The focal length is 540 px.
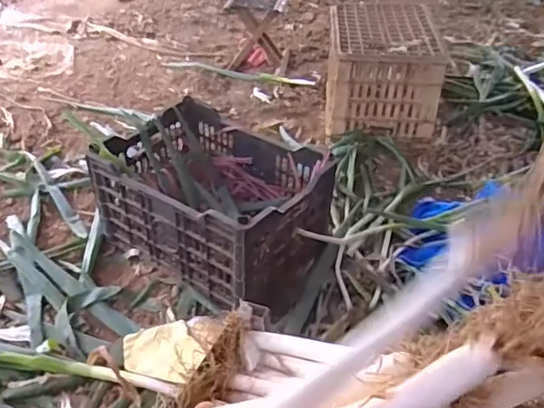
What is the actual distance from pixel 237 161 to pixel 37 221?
0.527 meters

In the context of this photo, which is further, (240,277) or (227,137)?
(227,137)

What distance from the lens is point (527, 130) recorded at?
1.730 m

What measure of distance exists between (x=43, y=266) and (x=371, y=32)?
1157 mm

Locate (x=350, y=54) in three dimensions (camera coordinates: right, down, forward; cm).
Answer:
(22.2, -42.6, 152.6)

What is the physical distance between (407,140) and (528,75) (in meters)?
0.703

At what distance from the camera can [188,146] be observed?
1.355 m

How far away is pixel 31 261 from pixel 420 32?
1.292 meters

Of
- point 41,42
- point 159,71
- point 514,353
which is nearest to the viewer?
point 514,353

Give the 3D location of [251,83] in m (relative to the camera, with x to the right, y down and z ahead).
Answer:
(-0.077, -0.456, 2.023)

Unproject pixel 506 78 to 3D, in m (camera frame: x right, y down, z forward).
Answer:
(0.879, -0.473, 2.014)

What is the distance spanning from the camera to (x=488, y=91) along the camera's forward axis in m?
1.933

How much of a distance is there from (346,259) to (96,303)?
0.570 metres

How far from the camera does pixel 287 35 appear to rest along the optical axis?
243.3cm

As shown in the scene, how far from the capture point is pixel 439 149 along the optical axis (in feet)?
5.446

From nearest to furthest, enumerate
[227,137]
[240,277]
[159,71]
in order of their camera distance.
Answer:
[240,277]
[227,137]
[159,71]

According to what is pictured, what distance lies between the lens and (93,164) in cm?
117.0

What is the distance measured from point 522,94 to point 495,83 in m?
0.101

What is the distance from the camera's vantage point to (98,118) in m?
1.792

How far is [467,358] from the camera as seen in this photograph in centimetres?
31.1

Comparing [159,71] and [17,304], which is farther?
[159,71]

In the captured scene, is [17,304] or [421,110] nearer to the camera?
[17,304]

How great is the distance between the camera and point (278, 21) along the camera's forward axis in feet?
8.329
